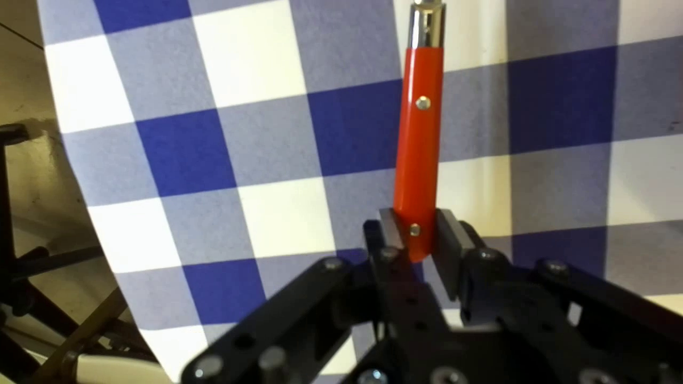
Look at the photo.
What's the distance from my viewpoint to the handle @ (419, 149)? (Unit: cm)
15.2 cm
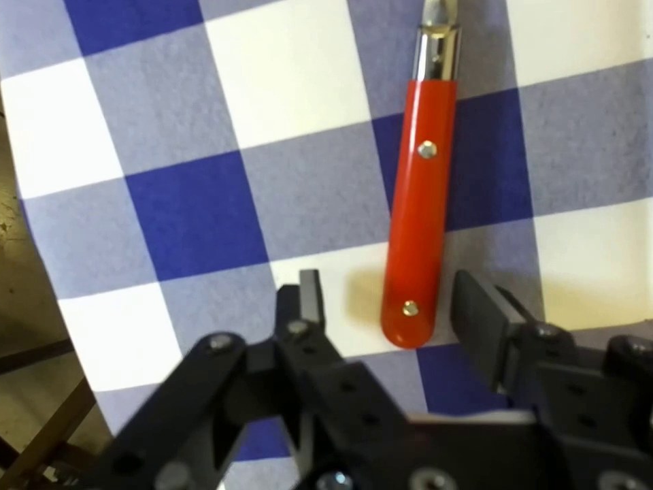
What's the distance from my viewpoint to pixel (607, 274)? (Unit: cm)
17.2 cm
